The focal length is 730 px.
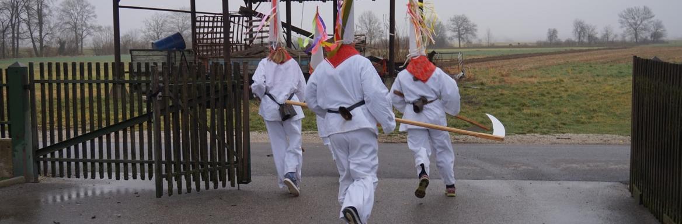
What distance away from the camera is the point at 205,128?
7.69 metres

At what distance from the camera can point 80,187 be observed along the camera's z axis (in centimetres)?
817

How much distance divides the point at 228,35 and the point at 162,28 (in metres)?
30.5

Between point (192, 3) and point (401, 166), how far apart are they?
43.8ft

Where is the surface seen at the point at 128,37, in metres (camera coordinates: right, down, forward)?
(-13.36, -4.67, 46.09)

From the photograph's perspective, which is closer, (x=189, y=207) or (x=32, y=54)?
(x=189, y=207)

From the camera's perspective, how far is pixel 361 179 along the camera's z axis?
6051 millimetres

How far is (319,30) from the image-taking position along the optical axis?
781 cm

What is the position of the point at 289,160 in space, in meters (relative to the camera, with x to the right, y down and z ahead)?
(-0.55, 0.52, 7.87)

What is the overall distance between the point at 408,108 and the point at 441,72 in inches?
21.1

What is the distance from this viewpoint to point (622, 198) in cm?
765

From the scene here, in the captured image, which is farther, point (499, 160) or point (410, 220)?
point (499, 160)

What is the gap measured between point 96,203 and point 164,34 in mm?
40419

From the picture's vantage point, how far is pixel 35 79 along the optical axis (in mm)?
8461

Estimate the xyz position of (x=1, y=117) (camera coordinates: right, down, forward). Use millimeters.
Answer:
(-3872, 63, 8375)

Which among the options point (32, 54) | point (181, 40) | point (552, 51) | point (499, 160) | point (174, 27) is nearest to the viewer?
point (499, 160)

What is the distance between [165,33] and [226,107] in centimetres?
4057

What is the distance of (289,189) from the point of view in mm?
7723

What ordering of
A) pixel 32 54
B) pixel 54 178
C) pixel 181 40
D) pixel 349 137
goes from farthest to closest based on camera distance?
1. pixel 32 54
2. pixel 181 40
3. pixel 54 178
4. pixel 349 137

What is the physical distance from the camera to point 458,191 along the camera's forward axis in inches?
317

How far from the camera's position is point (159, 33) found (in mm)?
46312

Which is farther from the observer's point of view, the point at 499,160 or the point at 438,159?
the point at 499,160

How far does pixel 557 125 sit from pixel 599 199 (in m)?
9.39
